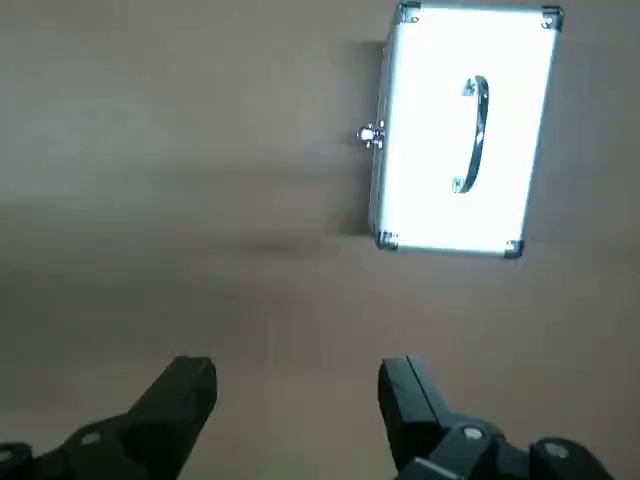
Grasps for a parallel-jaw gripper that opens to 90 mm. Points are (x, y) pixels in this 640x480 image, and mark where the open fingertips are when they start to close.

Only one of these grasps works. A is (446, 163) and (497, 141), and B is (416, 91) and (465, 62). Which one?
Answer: A

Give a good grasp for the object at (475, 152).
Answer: [[458, 133], [489, 136]]

